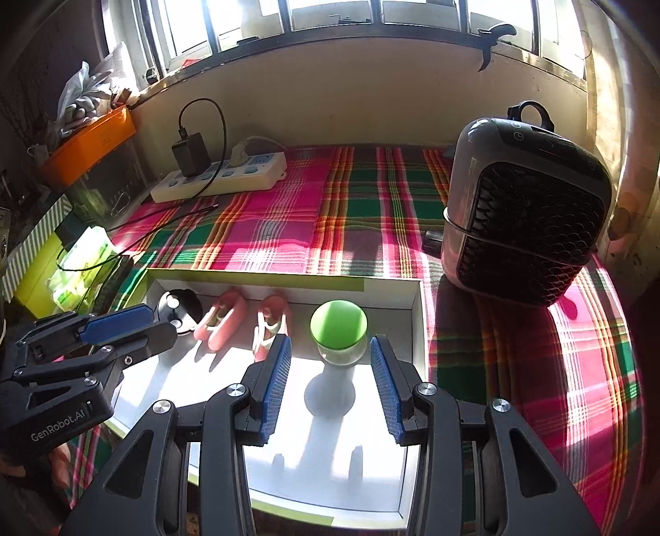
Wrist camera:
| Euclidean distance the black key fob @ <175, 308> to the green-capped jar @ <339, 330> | 14.1 centimetres |
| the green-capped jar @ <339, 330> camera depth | 14.4 centimetres |
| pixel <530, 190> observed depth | 10.4 centimetres |
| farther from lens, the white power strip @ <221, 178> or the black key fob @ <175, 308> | the white power strip |
